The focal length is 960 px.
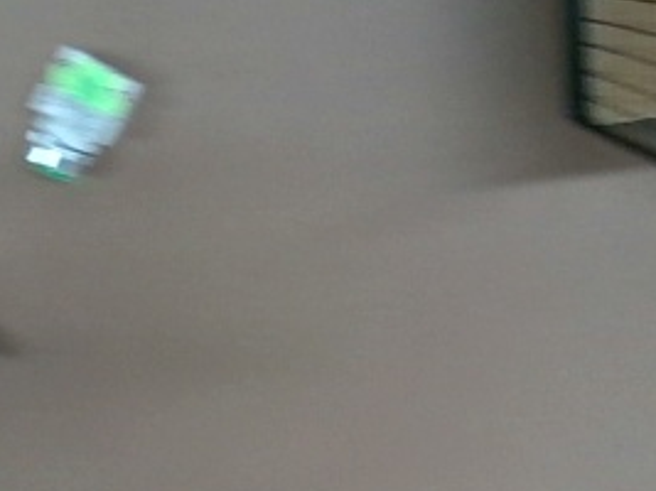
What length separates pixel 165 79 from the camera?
505 mm

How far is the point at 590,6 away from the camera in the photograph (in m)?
0.503

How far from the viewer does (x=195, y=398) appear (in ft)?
1.833

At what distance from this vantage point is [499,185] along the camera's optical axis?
1.754 feet

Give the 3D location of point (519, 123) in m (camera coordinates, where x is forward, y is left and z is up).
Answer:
(0.526, -0.101, 0.064)

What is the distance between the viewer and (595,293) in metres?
0.556

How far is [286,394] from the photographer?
0.561 meters

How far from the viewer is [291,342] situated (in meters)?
0.552

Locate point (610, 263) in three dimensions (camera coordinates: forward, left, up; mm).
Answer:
(552, -158, -11)

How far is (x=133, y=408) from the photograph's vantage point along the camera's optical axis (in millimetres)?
558

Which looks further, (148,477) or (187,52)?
(148,477)

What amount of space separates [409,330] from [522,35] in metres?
0.172

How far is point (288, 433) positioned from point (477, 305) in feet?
0.443

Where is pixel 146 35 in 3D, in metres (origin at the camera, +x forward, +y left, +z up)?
(0.498, 0.096, 0.109)

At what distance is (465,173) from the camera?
531 mm

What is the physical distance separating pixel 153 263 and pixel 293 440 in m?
0.138

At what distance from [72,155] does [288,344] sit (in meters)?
0.165

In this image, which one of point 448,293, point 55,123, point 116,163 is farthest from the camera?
point 448,293

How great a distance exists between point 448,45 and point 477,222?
98mm

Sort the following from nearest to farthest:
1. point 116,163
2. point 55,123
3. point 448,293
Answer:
point 55,123 → point 116,163 → point 448,293

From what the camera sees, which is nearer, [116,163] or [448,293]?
[116,163]

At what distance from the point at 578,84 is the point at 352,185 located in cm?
12.9
